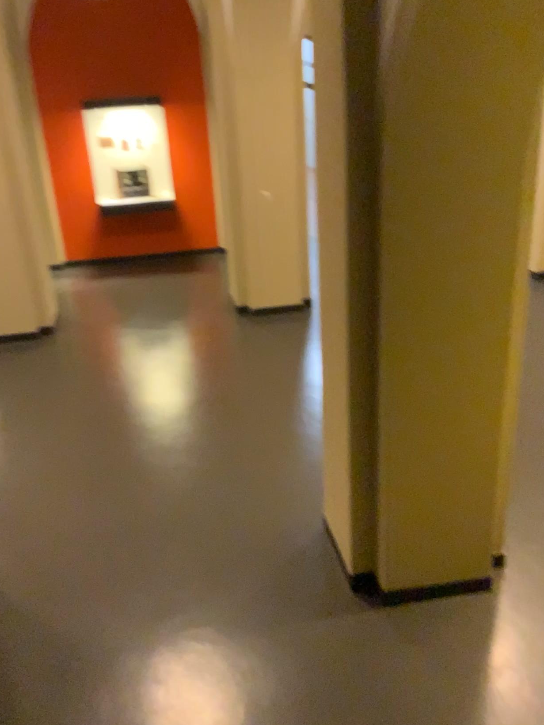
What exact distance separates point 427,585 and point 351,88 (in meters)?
2.36

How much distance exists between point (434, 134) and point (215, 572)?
7.86 feet

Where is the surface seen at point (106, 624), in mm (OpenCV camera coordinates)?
(-797, 1263, 3401)

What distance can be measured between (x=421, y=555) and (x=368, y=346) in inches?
44.3

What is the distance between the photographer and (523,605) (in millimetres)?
3406

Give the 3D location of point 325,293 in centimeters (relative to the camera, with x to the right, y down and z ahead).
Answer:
(23, -30, 314)

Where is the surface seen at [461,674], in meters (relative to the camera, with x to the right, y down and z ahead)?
(0.80, 1.33, 3.05)

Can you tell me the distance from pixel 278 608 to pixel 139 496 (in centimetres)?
131

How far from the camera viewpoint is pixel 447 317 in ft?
9.77

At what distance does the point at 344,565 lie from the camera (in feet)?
11.8

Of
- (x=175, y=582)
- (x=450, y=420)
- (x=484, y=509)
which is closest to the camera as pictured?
(x=450, y=420)

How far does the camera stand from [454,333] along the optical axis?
9.91 ft

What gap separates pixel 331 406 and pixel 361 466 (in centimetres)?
32

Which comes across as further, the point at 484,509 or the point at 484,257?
the point at 484,509

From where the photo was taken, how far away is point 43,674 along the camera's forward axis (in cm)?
315

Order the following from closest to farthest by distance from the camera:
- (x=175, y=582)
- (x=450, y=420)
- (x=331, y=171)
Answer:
(x=331, y=171) < (x=450, y=420) < (x=175, y=582)

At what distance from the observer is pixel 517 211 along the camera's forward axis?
3017 millimetres

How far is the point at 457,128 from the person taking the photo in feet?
8.70

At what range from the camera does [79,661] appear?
3.21 metres

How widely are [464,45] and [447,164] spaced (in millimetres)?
436

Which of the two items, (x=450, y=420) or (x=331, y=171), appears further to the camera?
(x=450, y=420)

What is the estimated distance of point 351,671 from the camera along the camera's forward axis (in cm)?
310
